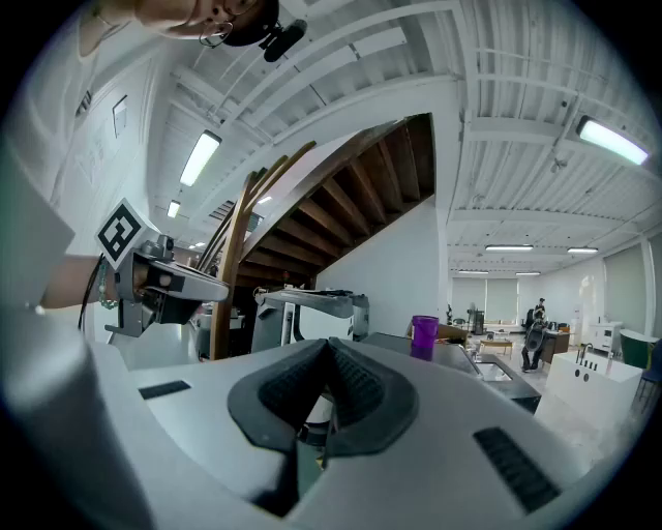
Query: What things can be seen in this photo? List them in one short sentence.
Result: There is a wooden staircase, a purple cup, a sink, ceiling lights, people, a black-and-white square marker and a gripper.
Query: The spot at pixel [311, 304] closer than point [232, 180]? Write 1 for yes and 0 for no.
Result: 1
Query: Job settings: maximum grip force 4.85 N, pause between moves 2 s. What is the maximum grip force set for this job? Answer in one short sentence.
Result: The maximum grip force is set to 4.85 N.
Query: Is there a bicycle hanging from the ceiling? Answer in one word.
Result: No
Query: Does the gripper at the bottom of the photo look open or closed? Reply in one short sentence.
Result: The gripper looks open, with a gap between its dark fingers.
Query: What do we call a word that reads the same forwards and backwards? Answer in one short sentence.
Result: A word that reads the same in both directions is called a palindrome.
